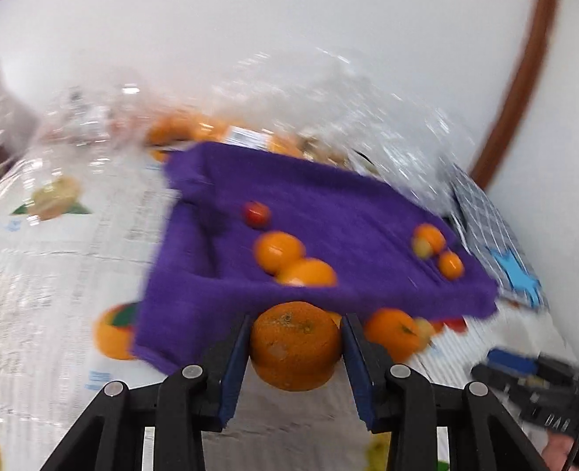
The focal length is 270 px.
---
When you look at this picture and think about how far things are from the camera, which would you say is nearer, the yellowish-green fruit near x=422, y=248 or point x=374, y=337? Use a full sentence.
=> Comparing the yellowish-green fruit near x=422, y=248 with point x=374, y=337, the nearer to the camera is point x=374, y=337.
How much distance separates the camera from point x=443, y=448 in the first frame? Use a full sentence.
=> From where the picture was taken, point x=443, y=448 in the first frame is about 4.7 inches away.
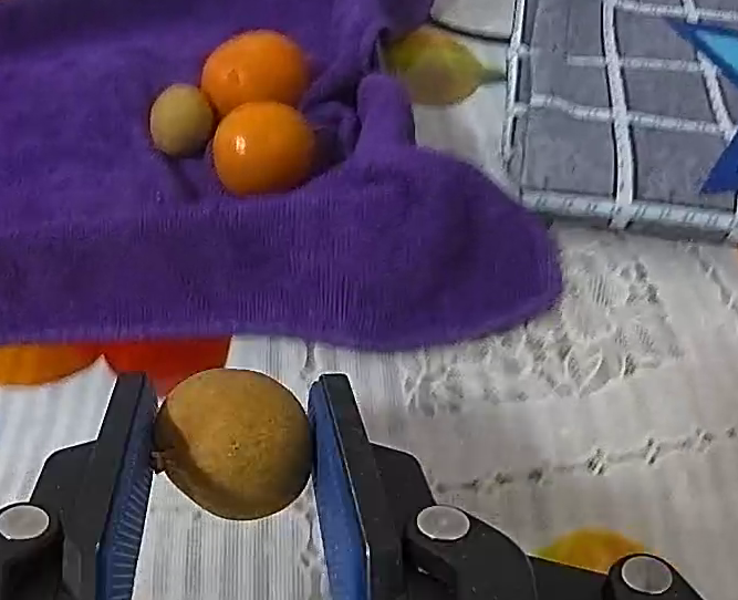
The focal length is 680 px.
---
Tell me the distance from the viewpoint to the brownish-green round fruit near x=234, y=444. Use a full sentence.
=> Seen from the camera, the brownish-green round fruit near x=234, y=444 lies at a depth of 4.0 inches.
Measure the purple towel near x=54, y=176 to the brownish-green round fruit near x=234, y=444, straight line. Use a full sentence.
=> A straight line from the purple towel near x=54, y=176 to the brownish-green round fruit near x=234, y=444 would be 7.3 inches long.
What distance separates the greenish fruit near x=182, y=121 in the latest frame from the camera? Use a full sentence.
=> The distance between the lens and the greenish fruit near x=182, y=121 in the latest frame is 9.1 inches.
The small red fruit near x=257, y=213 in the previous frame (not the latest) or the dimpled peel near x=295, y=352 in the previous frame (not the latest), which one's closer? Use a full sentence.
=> Measured from the camera, the closer of the dimpled peel near x=295, y=352 in the previous frame (not the latest) and the small red fruit near x=257, y=213 in the previous frame (not the latest) is the dimpled peel.
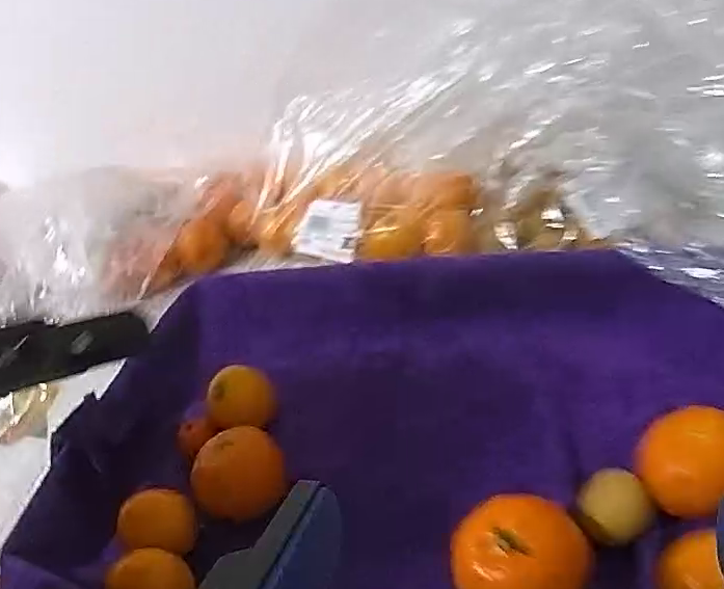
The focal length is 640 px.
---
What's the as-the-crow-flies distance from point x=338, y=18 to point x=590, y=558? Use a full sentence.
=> The actual distance between point x=338, y=18 and point x=590, y=558 is close to 13.8 inches.
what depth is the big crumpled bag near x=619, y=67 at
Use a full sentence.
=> The big crumpled bag near x=619, y=67 is at a depth of 11.6 inches.
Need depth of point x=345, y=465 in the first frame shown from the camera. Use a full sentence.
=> Point x=345, y=465 in the first frame shown appears at a camera distance of 4.1 inches.
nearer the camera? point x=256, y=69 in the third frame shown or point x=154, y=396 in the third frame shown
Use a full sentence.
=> Between point x=256, y=69 in the third frame shown and point x=154, y=396 in the third frame shown, the one closer to the camera is point x=154, y=396 in the third frame shown.
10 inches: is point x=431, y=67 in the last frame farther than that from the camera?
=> yes
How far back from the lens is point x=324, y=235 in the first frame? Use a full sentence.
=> The camera sees point x=324, y=235 in the first frame at a depth of 10.6 inches.
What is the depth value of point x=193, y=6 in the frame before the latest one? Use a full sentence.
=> Point x=193, y=6 in the frame before the latest one appears at a camera distance of 12.2 inches.
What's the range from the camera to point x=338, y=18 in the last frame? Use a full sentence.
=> The depth of point x=338, y=18 in the last frame is 15.4 inches.
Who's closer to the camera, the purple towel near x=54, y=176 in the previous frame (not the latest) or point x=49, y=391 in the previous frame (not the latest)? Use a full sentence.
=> Of the purple towel near x=54, y=176 in the previous frame (not the latest) and point x=49, y=391 in the previous frame (not the latest), nearest the camera position is point x=49, y=391 in the previous frame (not the latest).
